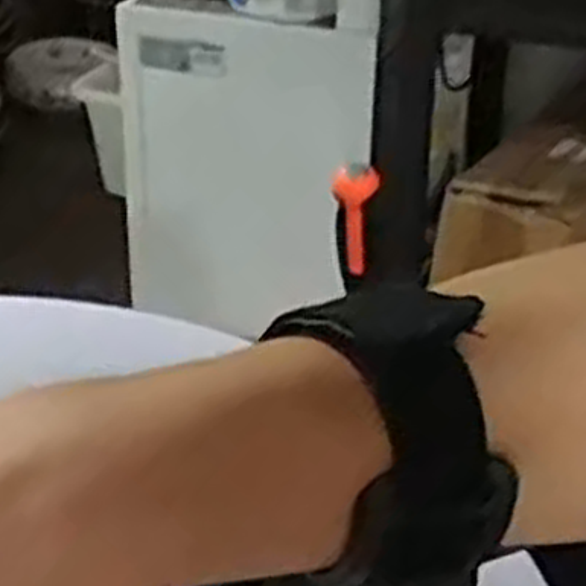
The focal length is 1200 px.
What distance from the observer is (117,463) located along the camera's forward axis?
195mm

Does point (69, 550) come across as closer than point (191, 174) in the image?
Yes

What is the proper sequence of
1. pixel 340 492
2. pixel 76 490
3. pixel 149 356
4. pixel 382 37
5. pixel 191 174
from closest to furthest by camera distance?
pixel 76 490
pixel 340 492
pixel 149 356
pixel 382 37
pixel 191 174

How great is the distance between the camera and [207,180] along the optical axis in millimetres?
1328

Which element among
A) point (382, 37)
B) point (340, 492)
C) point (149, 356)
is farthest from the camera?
point (382, 37)

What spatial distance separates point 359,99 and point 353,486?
40.56 inches

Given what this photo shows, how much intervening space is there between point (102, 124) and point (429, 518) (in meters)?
1.736

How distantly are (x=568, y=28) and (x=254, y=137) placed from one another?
1.122 ft

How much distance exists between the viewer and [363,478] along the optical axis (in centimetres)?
21.9

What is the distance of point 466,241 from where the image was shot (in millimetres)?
1253

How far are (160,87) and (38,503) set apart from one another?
3.768ft

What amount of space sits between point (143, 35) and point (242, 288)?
30.5 cm

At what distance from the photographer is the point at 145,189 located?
1.395 metres

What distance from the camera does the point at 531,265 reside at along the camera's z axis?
260mm

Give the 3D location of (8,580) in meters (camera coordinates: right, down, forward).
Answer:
(-0.046, 0.046, 0.190)

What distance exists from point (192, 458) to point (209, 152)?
112.8 centimetres

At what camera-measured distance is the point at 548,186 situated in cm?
121.4

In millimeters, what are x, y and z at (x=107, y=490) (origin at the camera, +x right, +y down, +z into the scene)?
(-30, 32, 193)

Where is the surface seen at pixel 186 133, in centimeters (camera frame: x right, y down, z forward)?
(-11.7, -17.5, 131.0)

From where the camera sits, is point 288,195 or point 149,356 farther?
point 288,195

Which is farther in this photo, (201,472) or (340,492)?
(340,492)

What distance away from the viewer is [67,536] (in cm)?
19.2

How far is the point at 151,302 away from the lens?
148.3 centimetres
